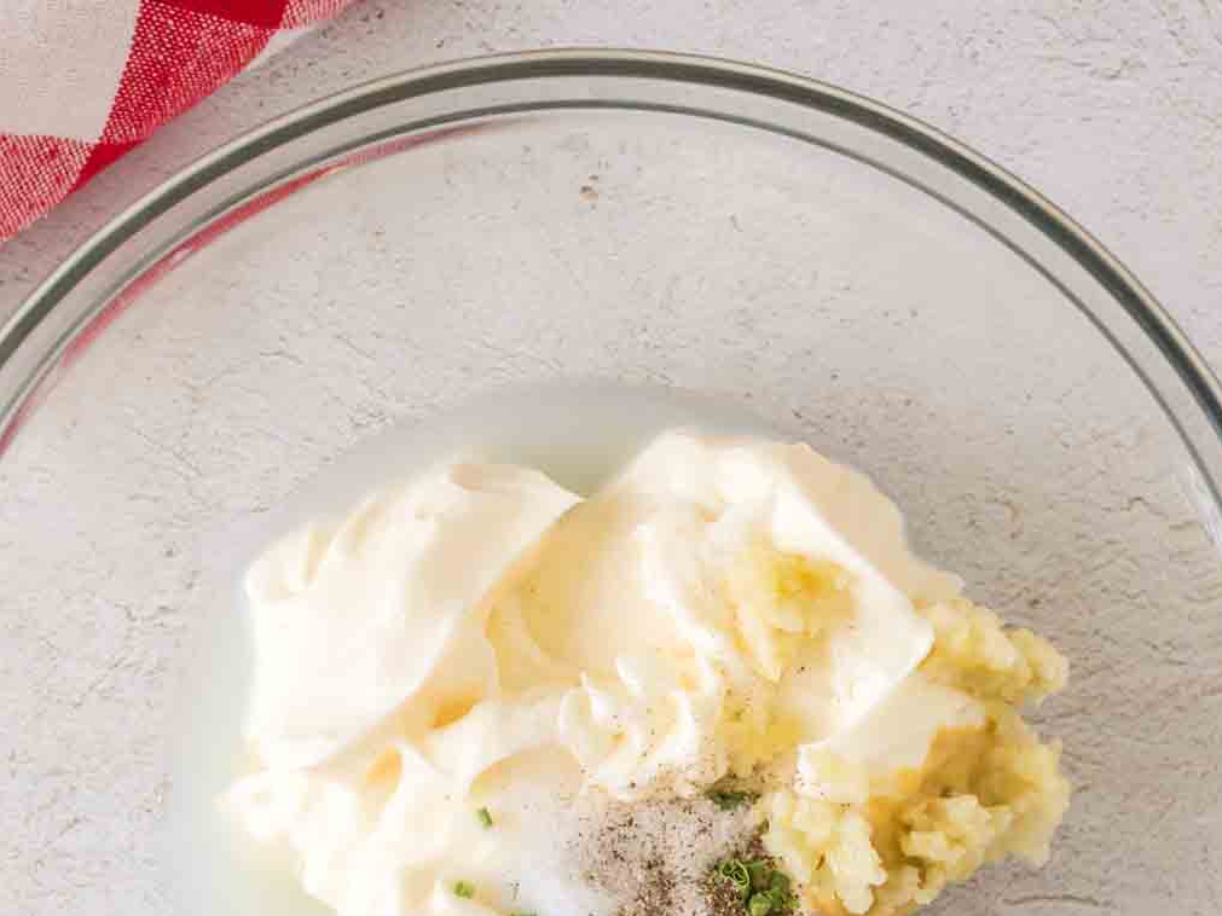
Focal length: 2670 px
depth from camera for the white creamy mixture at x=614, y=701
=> Somewhere near 41.7 centimetres.
